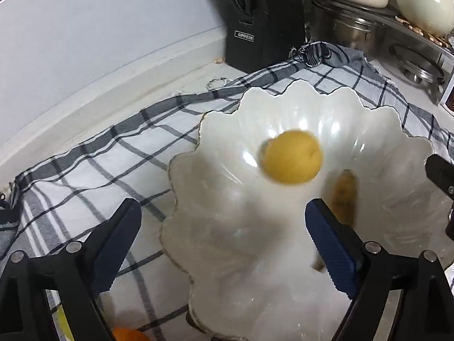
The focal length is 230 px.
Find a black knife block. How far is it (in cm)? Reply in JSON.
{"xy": [263, 43], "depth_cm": 34.5}
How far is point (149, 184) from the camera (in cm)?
25.1
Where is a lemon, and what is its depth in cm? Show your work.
Location: (292, 157)
Endpoints: (288, 183), (297, 129)
Apparent span = sqrt((297 - 288)^2 + (183 - 129)^2) = 55 px
Real span ≈ 5.2 cm
Depth = focal length * real span / apparent span = 230 * 5.2 / 55 = 21.7 cm
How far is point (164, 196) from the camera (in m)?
0.240
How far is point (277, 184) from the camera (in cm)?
23.7
